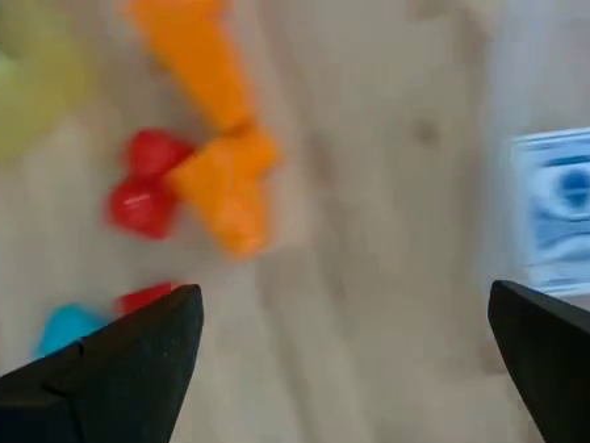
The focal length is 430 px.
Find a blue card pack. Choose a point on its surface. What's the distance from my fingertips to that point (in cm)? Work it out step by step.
Where the fingertips would meet: at (357, 307), depth ~ 10.9 cm
Blue card pack: at (582, 242), depth ~ 23.7 cm
Ahead = object depth - fingertip depth = 23.7 - 10.9 = 12.8 cm
Right of the fingertips ~ 13.8 cm
Down from the fingertips ~ -1.4 cm
Straight-line distance = sqrt(ahead**2 + right**2 + down**2) = sqrt(12.8**2 + 13.8**2 + (-1.4)**2) = 18.9 cm
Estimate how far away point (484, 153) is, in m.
0.262
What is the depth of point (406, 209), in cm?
26.6
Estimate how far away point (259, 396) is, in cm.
27.3
